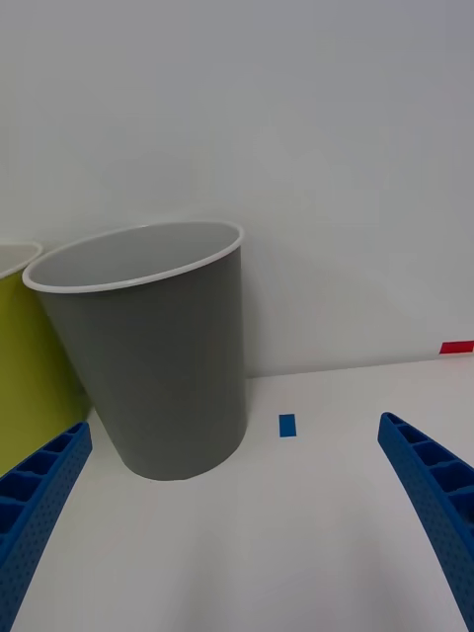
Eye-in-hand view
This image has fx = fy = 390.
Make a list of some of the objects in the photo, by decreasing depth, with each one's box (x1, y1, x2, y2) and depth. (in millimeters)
yellow-green trash bin: [0, 242, 89, 476], 421 mm
gray trash bin: [23, 221, 246, 480], 302 mm

